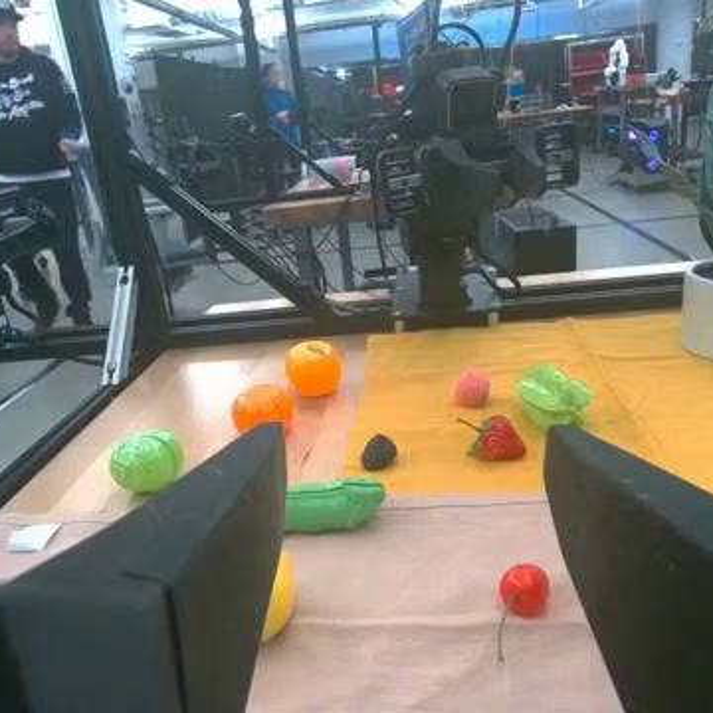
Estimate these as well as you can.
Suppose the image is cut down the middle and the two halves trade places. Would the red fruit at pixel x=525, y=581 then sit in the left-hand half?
yes

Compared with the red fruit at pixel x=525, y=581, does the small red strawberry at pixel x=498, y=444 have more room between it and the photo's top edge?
no

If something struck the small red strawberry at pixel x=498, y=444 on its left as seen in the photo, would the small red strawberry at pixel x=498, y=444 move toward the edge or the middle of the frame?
the edge

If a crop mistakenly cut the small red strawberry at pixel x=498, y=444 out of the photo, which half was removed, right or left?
right

